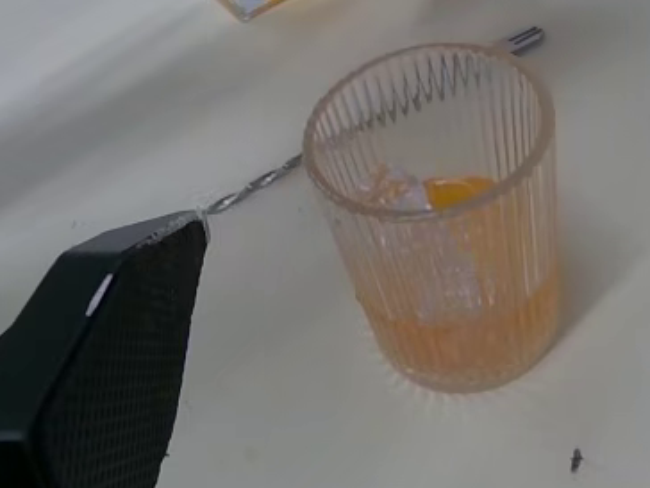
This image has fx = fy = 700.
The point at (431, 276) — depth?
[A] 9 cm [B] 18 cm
[B]
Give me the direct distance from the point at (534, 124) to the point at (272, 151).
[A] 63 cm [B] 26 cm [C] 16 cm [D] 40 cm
[C]
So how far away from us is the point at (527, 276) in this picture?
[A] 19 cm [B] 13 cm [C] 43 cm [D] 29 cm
[A]
